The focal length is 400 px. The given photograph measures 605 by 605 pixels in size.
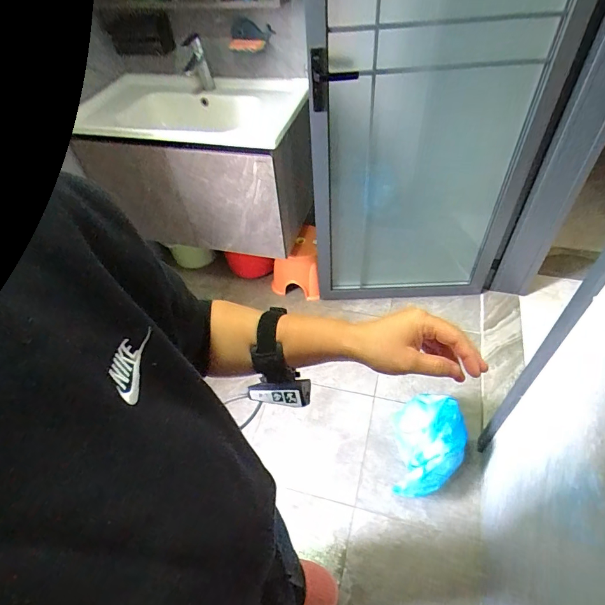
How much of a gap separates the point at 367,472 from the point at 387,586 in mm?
312

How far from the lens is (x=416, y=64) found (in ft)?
3.999

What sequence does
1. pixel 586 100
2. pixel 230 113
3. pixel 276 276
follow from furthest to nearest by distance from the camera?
pixel 276 276
pixel 230 113
pixel 586 100

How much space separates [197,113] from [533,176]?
4.389ft

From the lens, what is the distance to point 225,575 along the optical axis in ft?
0.882

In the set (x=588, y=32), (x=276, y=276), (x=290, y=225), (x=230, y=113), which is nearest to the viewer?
(x=588, y=32)

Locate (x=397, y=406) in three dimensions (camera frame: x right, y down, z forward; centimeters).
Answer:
(34.6, 37.9, 144.0)

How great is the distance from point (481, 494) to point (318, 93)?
128.5 cm

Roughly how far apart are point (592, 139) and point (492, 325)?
2.527ft

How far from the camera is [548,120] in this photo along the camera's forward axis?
1.343 m

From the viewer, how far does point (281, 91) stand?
56.41 inches

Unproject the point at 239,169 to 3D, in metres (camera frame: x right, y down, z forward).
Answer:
(-0.207, -0.438, 1.306)

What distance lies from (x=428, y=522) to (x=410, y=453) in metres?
0.202

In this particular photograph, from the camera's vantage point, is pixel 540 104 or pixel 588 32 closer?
pixel 588 32

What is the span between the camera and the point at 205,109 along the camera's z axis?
59.80 inches

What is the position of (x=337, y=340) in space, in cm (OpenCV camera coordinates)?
(3.7, 4.0, 41.9)

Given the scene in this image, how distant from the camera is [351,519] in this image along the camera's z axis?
1.248 metres

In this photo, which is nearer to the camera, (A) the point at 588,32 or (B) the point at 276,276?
(A) the point at 588,32

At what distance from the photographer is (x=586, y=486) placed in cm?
74.0

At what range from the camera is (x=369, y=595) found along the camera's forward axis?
110.4 centimetres

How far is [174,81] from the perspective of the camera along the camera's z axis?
147.9 centimetres

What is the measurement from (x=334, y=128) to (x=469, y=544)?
1596mm

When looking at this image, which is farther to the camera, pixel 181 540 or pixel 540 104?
pixel 540 104
